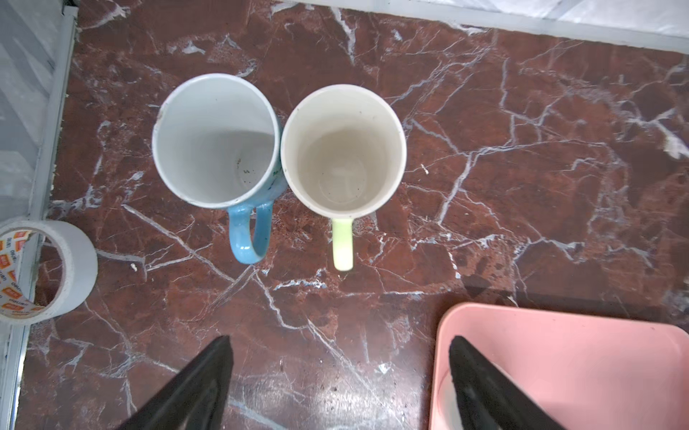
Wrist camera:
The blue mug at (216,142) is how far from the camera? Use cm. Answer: 20.5 cm
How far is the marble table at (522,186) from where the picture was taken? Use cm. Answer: 26.4 cm
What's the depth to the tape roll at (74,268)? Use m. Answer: 0.231 m
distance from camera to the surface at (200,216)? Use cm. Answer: 25.8 cm
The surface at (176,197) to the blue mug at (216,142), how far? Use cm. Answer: 9.7 cm
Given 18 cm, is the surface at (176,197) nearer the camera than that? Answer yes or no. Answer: no
